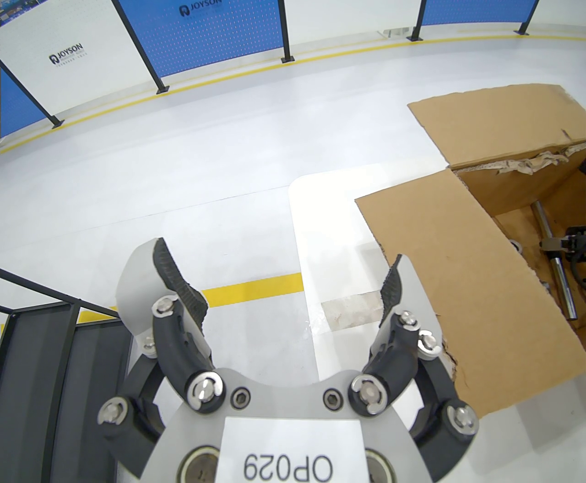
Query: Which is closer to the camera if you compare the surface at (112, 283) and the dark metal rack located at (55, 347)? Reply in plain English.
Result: Going with the dark metal rack located at (55, 347).
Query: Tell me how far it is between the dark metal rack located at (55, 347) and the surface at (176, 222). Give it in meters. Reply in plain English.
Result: Around 0.83 meters.
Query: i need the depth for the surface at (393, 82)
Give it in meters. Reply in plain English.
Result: Close to 1.87 meters.
